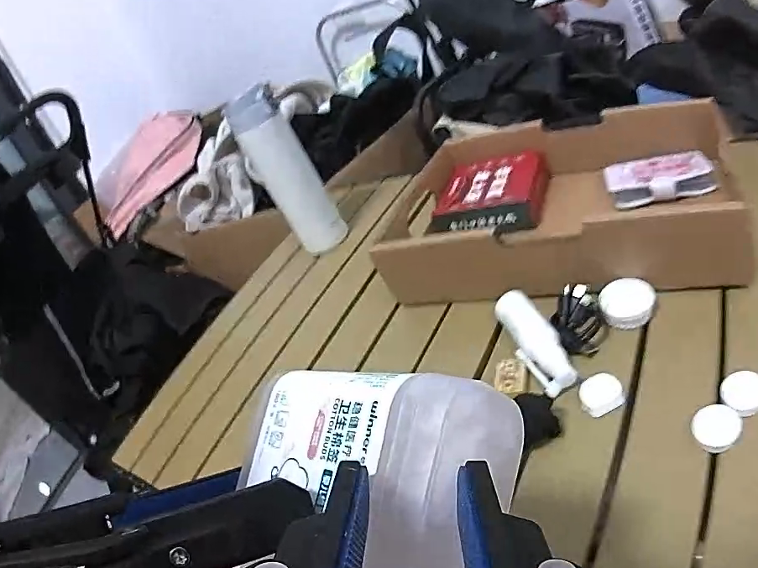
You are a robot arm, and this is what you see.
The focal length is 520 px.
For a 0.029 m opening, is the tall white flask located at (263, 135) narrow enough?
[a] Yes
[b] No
[b] No
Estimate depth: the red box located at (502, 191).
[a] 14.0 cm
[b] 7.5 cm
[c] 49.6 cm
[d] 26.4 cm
[c] 49.6 cm
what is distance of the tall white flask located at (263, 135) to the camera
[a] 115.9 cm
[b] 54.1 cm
[b] 54.1 cm
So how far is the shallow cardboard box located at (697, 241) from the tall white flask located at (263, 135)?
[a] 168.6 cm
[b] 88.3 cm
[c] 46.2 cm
[c] 46.2 cm
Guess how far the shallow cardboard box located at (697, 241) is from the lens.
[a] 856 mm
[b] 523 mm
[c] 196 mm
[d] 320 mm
[d] 320 mm
